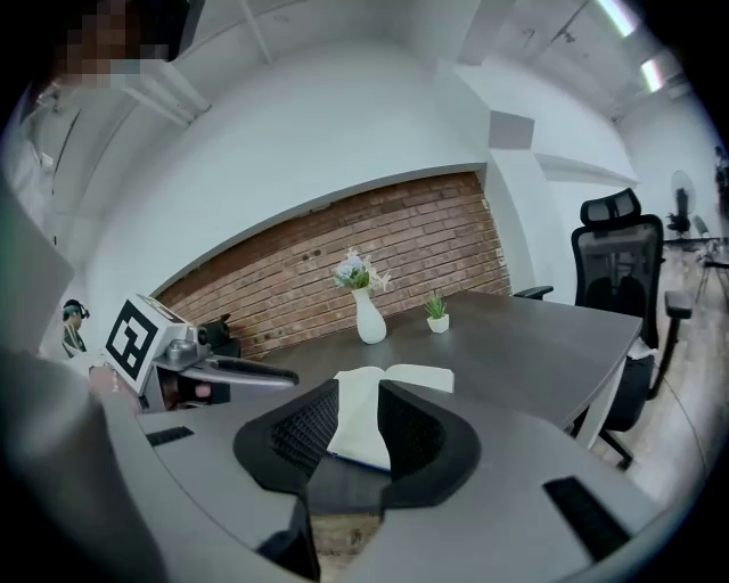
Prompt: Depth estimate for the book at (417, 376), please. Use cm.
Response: 31.9cm.

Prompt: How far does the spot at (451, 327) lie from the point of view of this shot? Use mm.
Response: 511mm.

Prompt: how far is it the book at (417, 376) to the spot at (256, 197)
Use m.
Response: 1.043m.

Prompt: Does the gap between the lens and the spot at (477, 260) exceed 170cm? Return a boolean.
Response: False

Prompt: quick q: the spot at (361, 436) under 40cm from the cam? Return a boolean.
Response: True

